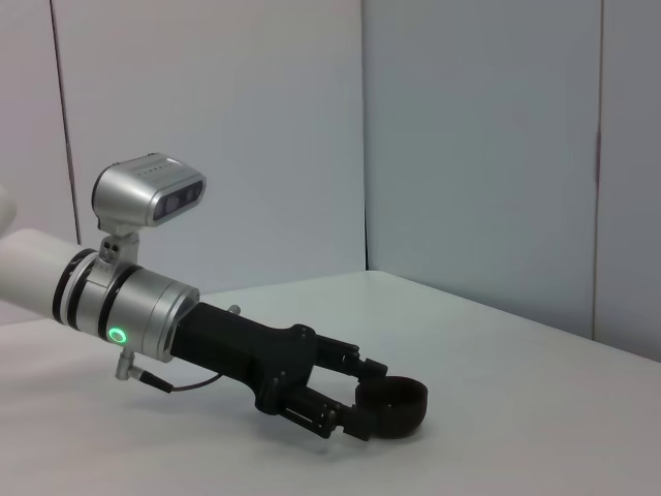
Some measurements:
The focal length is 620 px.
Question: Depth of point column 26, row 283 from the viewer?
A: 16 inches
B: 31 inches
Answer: A

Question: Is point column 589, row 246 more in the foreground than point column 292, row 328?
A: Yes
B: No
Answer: B

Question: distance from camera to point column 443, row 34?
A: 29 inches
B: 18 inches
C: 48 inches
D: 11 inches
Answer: A

